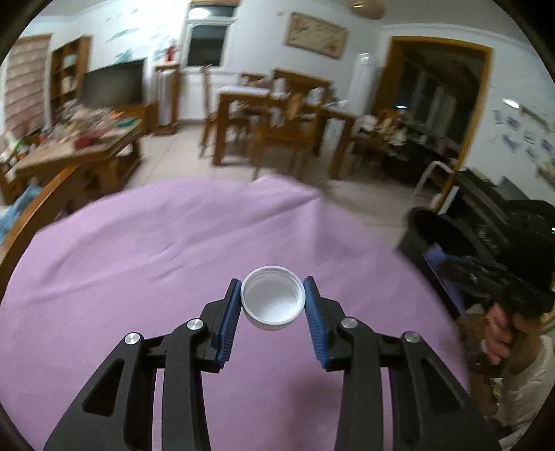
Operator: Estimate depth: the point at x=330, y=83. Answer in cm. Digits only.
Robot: 119.2
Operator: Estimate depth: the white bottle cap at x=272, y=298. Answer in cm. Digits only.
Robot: 11.0
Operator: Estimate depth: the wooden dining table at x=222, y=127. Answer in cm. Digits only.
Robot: 179.1
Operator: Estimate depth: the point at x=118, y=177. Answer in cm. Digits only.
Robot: 140.8
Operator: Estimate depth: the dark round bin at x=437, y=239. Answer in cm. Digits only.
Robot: 44.0
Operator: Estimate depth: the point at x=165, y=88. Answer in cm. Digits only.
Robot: 234.9
